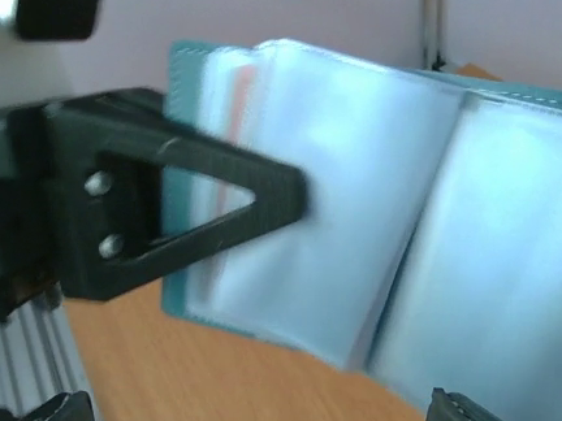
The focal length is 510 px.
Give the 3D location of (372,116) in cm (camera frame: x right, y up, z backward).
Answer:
(2.5, 2.6, -14.5)

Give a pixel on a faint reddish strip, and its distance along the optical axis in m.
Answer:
(245, 90), 0.153 m

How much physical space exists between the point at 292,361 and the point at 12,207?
43.9cm

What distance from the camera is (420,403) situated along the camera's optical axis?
156 mm

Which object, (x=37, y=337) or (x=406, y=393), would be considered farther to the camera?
(x=37, y=337)

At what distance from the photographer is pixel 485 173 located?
14.3 centimetres

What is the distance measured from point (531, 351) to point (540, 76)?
2.211 ft

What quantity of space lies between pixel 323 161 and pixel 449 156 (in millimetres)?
36

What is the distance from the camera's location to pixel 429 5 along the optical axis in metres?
0.790

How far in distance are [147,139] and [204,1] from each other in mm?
520

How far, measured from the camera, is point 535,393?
0.430 feet

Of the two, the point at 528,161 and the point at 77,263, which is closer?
the point at 528,161

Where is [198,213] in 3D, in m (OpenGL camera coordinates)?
(-0.028, -0.001, -0.173)

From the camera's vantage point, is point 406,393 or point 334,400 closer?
point 406,393

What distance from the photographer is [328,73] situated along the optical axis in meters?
0.145

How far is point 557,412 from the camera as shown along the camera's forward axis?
12.8 centimetres

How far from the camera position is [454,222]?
0.148 m

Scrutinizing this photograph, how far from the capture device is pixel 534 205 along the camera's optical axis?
135 millimetres
